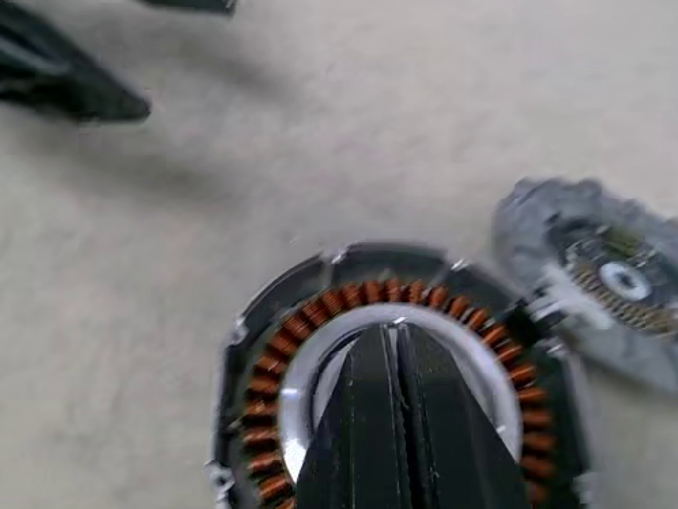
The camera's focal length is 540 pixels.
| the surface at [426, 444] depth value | 6.8 centimeters |
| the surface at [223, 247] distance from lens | 17.7 centimeters |
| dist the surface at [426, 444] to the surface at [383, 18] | 23.2 centimeters |
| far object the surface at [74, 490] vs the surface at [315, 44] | the surface at [315, 44] |
